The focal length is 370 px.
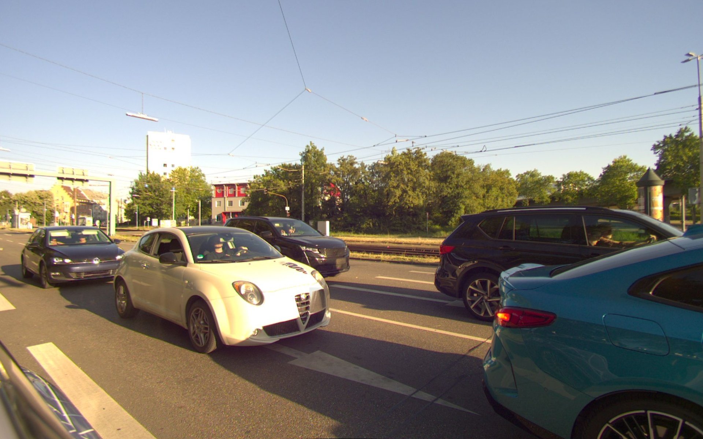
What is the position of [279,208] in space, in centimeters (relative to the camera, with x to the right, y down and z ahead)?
(-1144, -167, 6303)

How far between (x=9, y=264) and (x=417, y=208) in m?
40.2

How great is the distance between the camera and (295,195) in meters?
63.6

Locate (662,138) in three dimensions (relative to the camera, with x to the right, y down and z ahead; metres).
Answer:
(51.55, -12.56, 59.42)

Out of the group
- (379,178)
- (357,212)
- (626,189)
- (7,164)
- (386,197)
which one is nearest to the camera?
(7,164)

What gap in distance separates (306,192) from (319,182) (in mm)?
5682

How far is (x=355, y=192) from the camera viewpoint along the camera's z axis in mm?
59648

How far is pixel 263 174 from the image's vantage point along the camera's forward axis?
64.9m

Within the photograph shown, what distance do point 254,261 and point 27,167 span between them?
4008cm

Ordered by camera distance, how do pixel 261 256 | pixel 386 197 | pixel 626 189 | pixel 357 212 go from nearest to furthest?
pixel 261 256 → pixel 386 197 → pixel 357 212 → pixel 626 189

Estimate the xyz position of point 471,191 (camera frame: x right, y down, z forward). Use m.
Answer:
(16.69, -3.52, 48.67)

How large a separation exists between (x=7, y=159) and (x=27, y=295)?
110 ft

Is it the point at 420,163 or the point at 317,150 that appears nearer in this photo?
the point at 420,163

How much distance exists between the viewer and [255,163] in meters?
26.2

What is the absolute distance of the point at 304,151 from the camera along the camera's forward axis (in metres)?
63.5

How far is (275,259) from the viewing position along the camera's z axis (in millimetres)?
4973

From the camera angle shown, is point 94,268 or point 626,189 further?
point 626,189

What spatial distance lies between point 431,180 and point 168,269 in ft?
155

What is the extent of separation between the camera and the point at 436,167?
4851cm

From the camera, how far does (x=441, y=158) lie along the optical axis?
47.9 metres

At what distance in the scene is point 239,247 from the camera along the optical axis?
20.1 feet

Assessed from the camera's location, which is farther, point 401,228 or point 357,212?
point 357,212

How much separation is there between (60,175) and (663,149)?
82.1 metres
